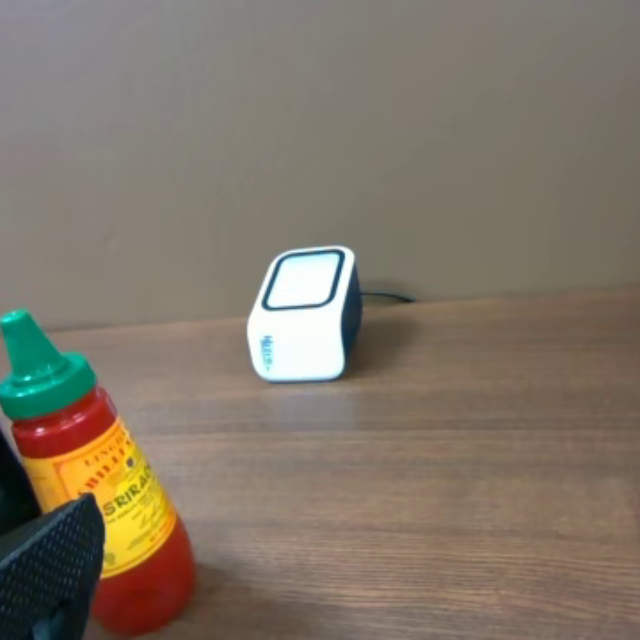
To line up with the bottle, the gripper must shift left.
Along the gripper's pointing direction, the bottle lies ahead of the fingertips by 141 millimeters.
